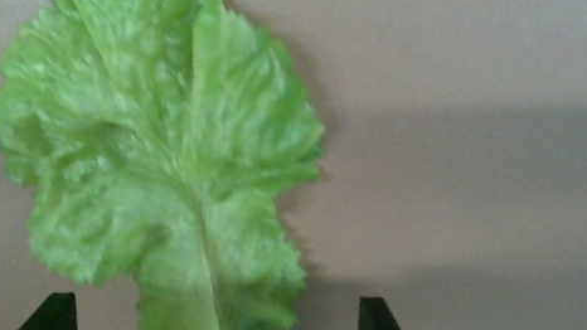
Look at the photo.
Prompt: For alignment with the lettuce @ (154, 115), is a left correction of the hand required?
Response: Yes

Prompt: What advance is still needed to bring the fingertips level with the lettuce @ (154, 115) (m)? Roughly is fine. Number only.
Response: 0.02

